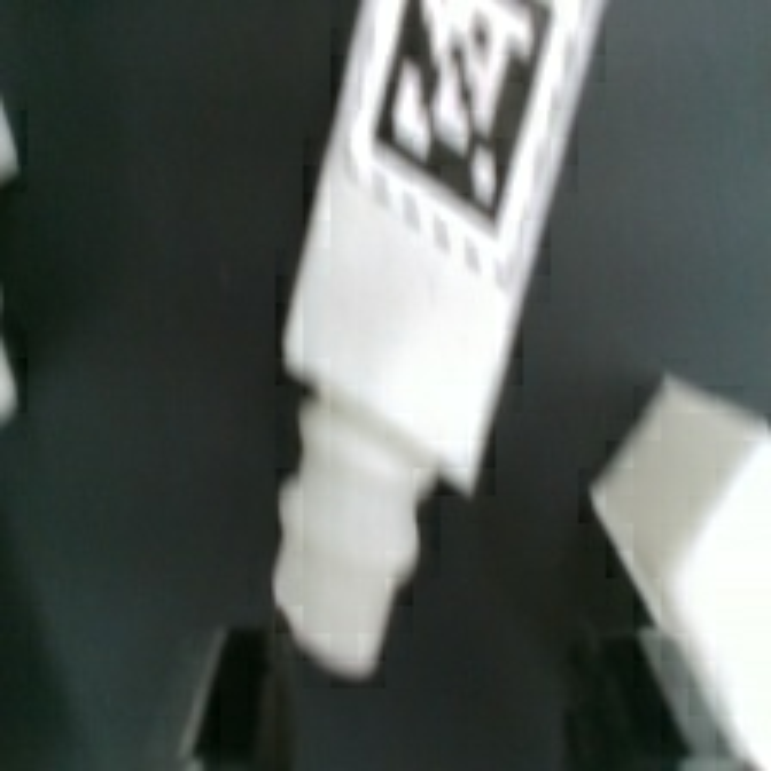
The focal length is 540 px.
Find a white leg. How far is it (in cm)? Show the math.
Location: (407, 311)
Edges: (294, 290), (510, 348)
Apparent span = √((510 − 294)² + (348 − 290)²) = 224 px
Physical span ≈ 3.2 cm
Depth = focal length × physical span ÷ apparent span = 540 × 3.2 ÷ 224 = 7.7 cm
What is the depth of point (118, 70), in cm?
10.7
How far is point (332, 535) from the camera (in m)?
0.089
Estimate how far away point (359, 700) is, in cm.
11.6
